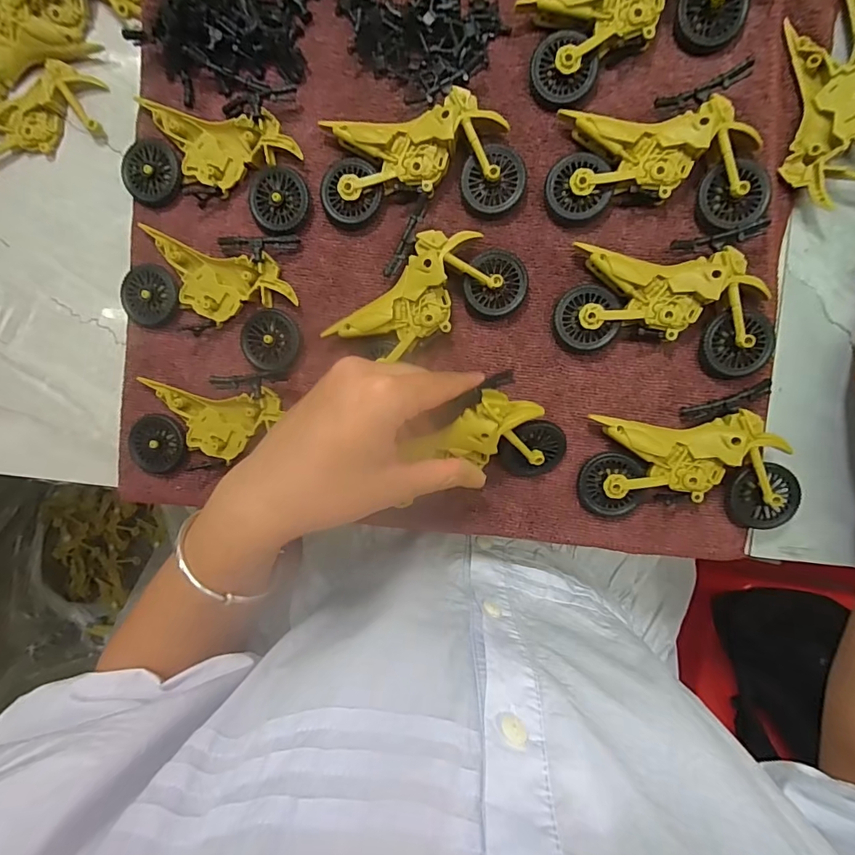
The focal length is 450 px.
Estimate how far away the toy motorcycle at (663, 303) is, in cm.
25.5
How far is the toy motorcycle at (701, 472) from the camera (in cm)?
25.8
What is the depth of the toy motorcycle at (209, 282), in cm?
28.0
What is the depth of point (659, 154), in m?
0.24
